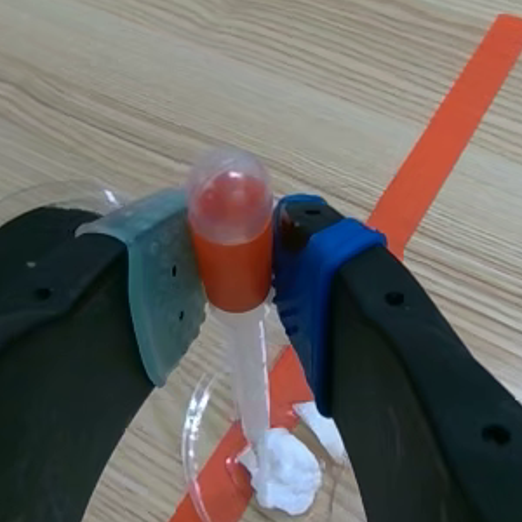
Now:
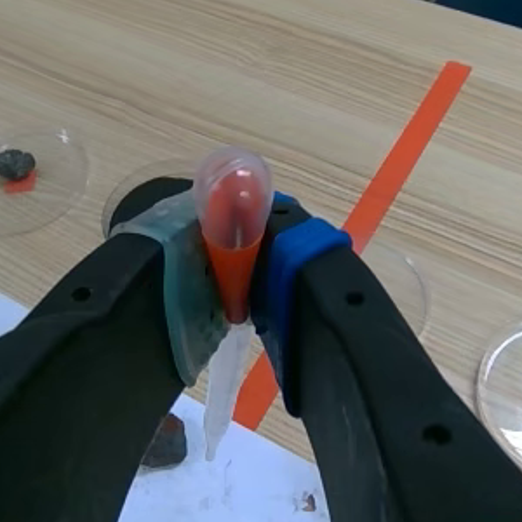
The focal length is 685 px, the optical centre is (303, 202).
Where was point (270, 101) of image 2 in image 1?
[223, 82]
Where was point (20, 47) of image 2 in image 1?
out of view
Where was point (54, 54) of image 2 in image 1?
out of view
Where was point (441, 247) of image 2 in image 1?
[481, 338]
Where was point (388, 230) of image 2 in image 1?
hidden
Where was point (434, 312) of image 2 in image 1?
hidden
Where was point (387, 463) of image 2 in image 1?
on the gripper
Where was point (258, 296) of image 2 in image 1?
on the gripper
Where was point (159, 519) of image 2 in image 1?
out of view
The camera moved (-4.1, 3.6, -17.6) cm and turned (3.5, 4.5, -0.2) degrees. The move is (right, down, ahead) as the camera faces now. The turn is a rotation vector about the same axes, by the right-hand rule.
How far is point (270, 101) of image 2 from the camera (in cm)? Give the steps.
In image 1: (223, 82)
Lens distortion: small
Corrected for the turn = (223, 82) rotated by (-3.5, -4.5, 0.2) degrees = (169, 123)
Shift in x = 169 - 270 = -101 px
Pixels from centre = 169 - 303 = -134 px
Depth = (focal length · move right - pixels from centre · move ahead) / shift = (685 · (-4.1) - (-134) · (-17.6)) / (-101) = (-2808.5 - 2358.4) / (-101) = -5166.9 / (-101) = 51.2 cm
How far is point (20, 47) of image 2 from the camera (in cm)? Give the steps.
In image 1: out of view, so can't triangulate
Depth ≈ 55.8 cm
